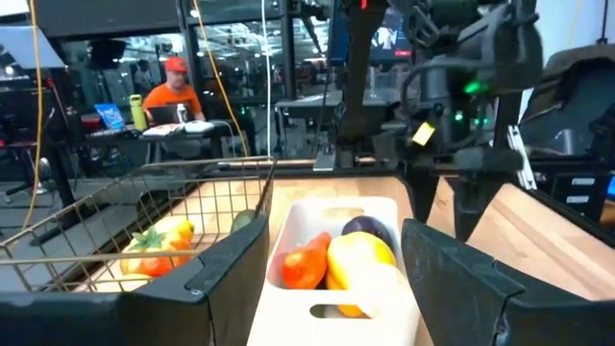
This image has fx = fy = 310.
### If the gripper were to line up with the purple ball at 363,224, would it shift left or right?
Right

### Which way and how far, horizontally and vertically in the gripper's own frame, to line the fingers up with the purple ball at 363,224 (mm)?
56 millimetres right, 135 millimetres down

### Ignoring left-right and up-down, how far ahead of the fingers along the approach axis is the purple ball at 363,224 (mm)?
250 millimetres

